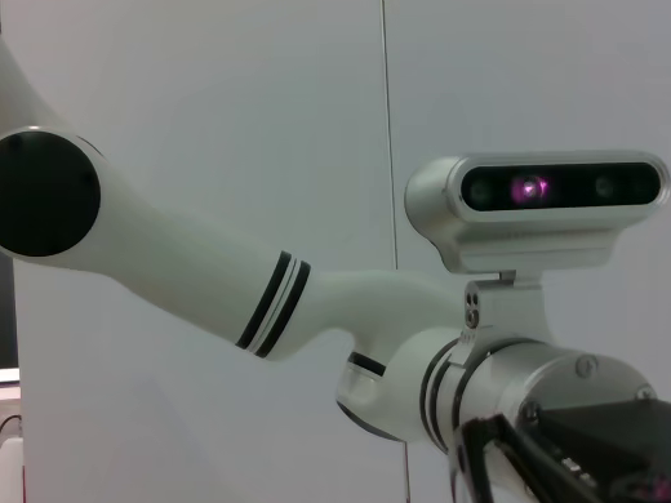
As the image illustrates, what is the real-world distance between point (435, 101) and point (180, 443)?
396mm

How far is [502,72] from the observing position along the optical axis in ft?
2.356

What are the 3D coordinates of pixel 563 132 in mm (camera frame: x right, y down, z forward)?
(207, -108, 721)

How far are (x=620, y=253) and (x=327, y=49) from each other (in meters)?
0.326

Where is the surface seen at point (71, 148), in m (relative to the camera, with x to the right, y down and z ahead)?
(-0.118, -0.046, 0.353)

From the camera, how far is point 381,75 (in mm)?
715

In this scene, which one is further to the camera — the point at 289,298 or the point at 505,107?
the point at 505,107

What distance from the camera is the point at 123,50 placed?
715mm

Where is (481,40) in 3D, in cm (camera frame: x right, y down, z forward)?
(13.2, -19.1, 71.7)

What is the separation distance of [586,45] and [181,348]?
1.522 feet

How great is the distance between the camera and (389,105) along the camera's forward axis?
717mm

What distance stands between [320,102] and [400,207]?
12.0 centimetres

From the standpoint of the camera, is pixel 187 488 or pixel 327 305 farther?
pixel 187 488

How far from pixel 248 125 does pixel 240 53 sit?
65 mm

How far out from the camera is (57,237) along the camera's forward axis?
13.85 inches

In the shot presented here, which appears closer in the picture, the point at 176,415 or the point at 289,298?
the point at 289,298

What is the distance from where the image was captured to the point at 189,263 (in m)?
0.375

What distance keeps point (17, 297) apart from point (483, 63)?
0.486 meters

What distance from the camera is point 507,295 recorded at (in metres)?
0.341

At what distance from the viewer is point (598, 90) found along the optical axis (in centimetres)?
72.1

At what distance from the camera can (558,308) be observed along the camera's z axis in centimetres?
72.5
